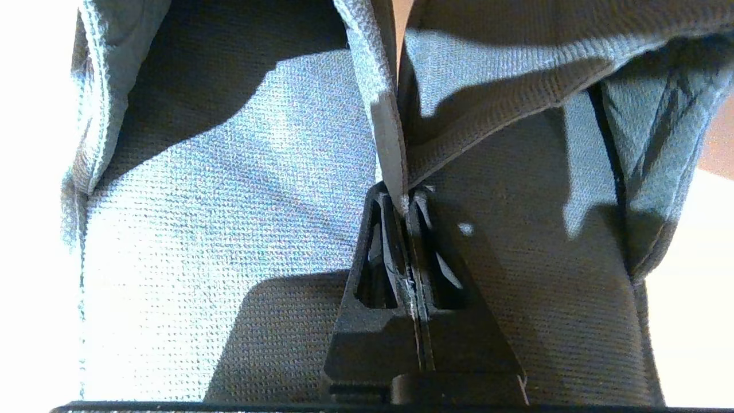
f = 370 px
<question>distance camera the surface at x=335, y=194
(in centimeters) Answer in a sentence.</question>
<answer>Seen from the camera, the surface at x=335, y=194 lies at a depth of 15.0 cm.</answer>
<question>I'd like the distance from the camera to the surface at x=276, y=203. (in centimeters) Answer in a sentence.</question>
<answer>The range from the camera to the surface at x=276, y=203 is 15.0 cm.</answer>
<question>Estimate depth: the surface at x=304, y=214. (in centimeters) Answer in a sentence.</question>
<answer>Relative to the camera, the surface at x=304, y=214 sits at a depth of 14.9 cm.</answer>
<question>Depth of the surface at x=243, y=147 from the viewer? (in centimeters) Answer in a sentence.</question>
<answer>Seen from the camera, the surface at x=243, y=147 lies at a depth of 14.7 cm.</answer>
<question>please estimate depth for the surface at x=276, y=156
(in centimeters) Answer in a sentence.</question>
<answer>Along the camera's viewing axis, the surface at x=276, y=156 is 15.3 cm out.</answer>
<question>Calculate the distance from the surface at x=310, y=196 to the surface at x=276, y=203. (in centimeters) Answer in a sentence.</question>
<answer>distance from the surface at x=310, y=196 to the surface at x=276, y=203 is roughly 1.4 cm</answer>
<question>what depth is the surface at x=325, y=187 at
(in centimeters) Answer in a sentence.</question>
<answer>Measured from the camera, the surface at x=325, y=187 is 15.1 cm away.</answer>
